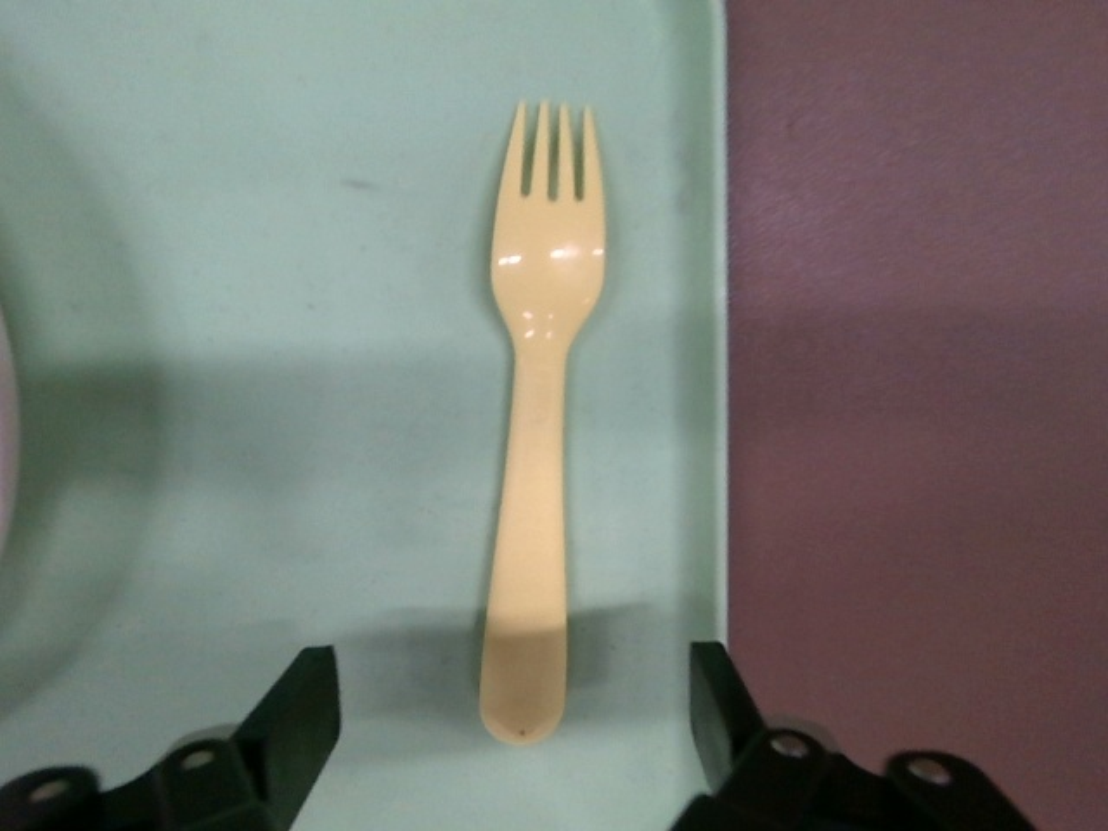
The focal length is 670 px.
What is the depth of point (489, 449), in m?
0.163
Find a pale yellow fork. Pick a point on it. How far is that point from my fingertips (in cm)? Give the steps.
Where the fingertips would meet: pixel (514, 662), depth ≈ 16.4 cm
Pale yellow fork: pixel (537, 418), depth ≈ 16.0 cm
Forward = object depth - fingertip depth = 16.0 - 16.4 = -0.4 cm
Right of the fingertips ≈ 0.6 cm
Down from the fingertips ≈ -6.0 cm
Distance = sqrt(forward^2 + right^2 + down^2) = sqrt((-0.4)^2 + 0.6^2 + (-6.0)^2) = 6.0 cm
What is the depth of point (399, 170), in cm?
15.1
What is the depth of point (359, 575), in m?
0.166
